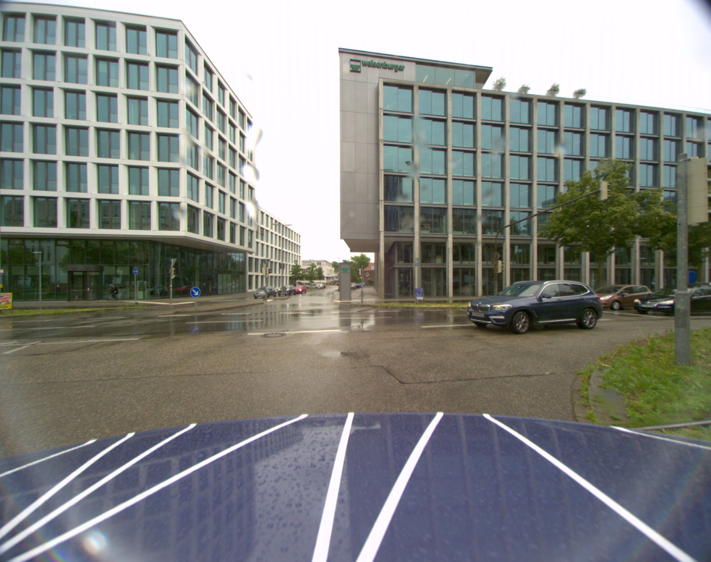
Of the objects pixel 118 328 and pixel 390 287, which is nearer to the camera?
pixel 118 328

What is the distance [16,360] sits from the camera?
5.88 m

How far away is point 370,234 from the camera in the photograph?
30169mm

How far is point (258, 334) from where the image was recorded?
886 centimetres

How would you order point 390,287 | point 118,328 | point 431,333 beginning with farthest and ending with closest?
1. point 390,287
2. point 118,328
3. point 431,333

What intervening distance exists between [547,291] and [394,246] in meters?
26.3

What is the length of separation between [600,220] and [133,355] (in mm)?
27669

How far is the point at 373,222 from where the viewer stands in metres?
30.4

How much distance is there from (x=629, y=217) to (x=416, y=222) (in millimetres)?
16874

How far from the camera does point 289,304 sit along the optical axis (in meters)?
22.4

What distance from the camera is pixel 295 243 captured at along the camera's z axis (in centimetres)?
7886

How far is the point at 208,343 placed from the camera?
7595 mm

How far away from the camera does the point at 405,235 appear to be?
3007cm

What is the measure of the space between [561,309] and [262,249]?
54161 millimetres

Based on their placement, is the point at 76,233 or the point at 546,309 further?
the point at 76,233

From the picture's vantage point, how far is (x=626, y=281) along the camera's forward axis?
37383 millimetres

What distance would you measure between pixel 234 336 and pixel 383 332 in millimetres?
5076

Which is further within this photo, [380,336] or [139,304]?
[139,304]

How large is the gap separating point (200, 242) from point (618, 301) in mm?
36714

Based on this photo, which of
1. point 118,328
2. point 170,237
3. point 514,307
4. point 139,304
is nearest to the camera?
point 514,307

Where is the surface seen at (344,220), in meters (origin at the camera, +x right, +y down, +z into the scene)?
(-1.36, -6.77, 29.69)

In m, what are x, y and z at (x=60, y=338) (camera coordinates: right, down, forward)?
(-9.37, 1.82, 8.17)

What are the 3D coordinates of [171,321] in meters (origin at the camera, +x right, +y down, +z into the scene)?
(-8.64, 1.89, 12.16)
